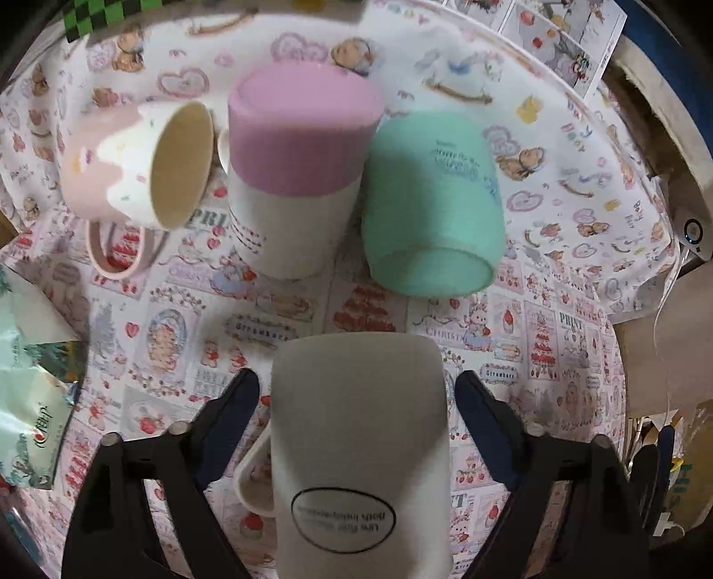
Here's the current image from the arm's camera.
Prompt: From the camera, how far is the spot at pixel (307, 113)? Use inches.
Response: 3.1 in

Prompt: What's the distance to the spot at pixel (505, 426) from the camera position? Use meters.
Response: 0.071 m

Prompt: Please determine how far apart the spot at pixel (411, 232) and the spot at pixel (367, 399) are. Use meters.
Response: 0.076 m

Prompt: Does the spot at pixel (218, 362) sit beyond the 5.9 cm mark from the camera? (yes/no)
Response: Yes

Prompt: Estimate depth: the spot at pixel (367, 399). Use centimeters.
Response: 8.3 cm

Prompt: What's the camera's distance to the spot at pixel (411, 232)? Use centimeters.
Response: 12.1 cm

